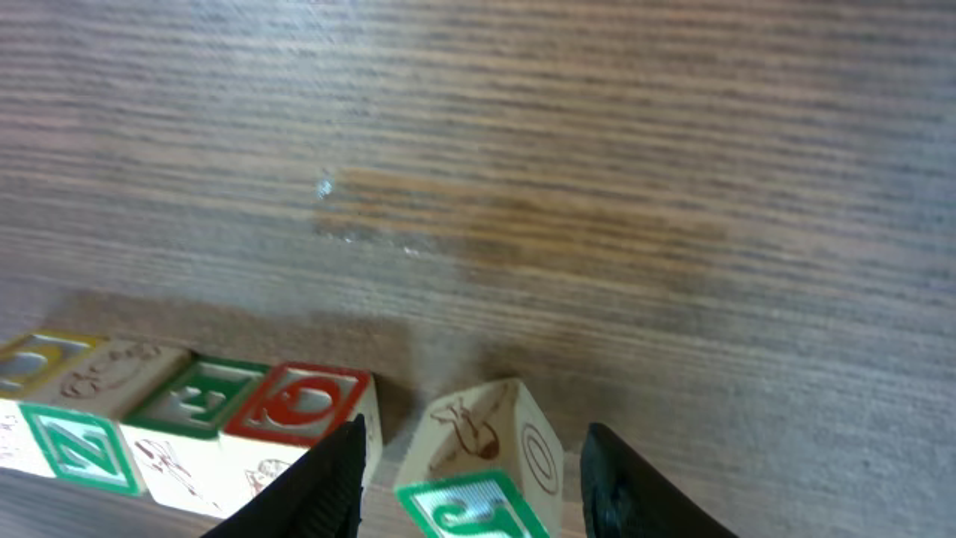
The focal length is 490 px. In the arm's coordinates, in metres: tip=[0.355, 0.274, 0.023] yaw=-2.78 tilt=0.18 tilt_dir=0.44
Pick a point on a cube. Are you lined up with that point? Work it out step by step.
Cube: at (480, 483)
Going straight down, the gripper lands at: (496, 350)
Offset right in the image ≈ 0.001 m
Offset up in the image ≈ -0.010 m
Image right, in the arm's axes = (cos(yaw), sin(yaw)) = (cos(-2.78), sin(-2.78)) = (-0.935, -0.354)
Image up, in the arm's axes = (-sin(yaw), cos(yaw)) = (0.354, -0.935)
Move = offset right × image right + offset up × image up = 0.001 × (-0.935, -0.354) + (-0.010) × (0.354, -0.935) = (-0.004, 0.009) m
Goal = tip + move = (0.355, 0.274) + (-0.004, 0.009) = (0.351, 0.283) m
Length of the move = √((-0.004)² + 0.009²) = 0.010 m
Lined up (within 0.02 m)? 0.010 < 0.02, so yes
